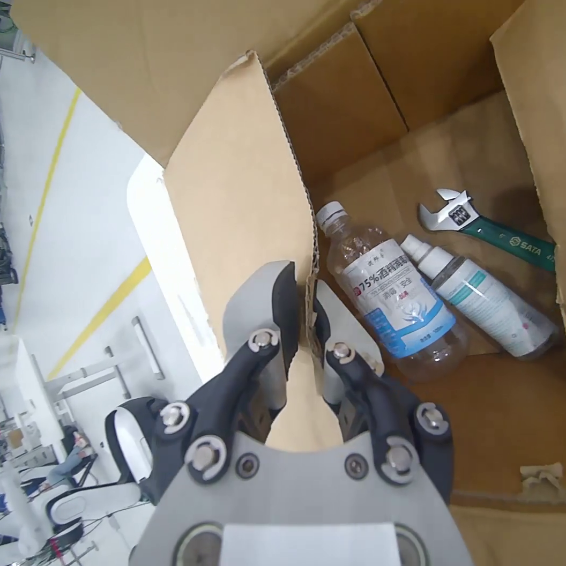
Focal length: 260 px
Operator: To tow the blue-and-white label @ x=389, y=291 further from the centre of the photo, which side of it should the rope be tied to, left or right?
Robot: right
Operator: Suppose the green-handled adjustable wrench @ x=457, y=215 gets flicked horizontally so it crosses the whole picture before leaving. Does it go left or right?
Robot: left
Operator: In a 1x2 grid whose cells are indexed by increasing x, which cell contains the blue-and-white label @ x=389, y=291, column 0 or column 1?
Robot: column 1
